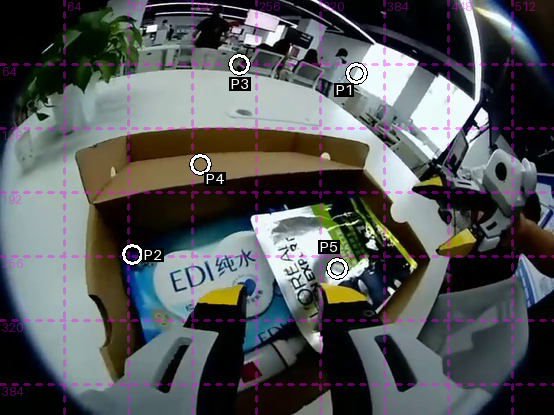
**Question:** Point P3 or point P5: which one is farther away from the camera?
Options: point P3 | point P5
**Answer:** point P3

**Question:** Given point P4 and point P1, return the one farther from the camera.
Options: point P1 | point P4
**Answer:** point P1

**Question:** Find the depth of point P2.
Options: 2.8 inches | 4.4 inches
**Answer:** 4.4 inches

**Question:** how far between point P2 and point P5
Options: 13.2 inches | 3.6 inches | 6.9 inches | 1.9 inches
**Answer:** 6.9 inches

